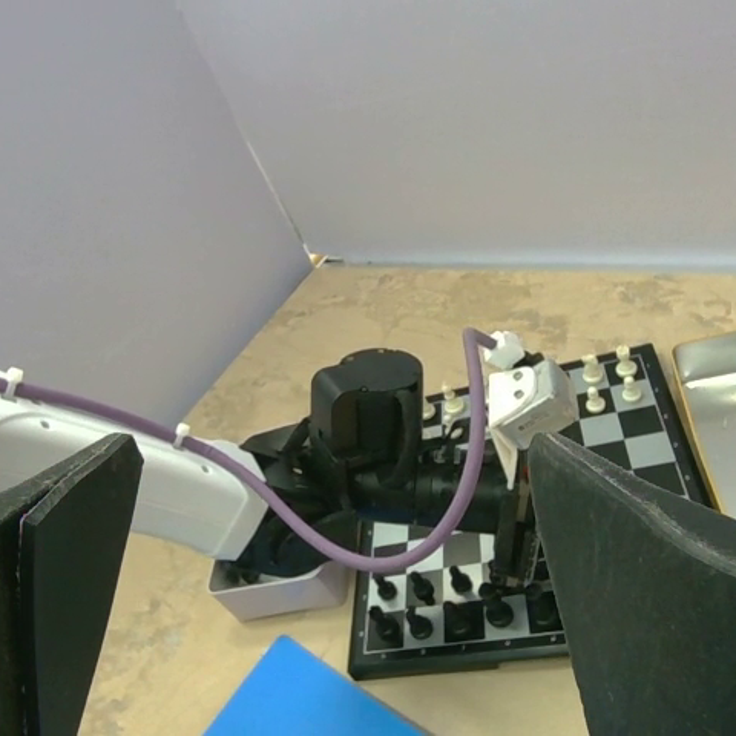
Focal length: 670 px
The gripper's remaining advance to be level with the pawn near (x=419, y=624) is 0.086 m.
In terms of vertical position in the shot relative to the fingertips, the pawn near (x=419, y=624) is further down.
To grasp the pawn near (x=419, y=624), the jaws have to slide right.
